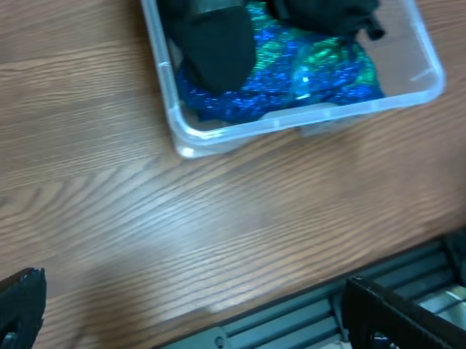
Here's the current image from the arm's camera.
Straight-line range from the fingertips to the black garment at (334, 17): 306 millimeters.
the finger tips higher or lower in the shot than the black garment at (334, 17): Lower.
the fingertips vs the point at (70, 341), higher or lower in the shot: Higher.
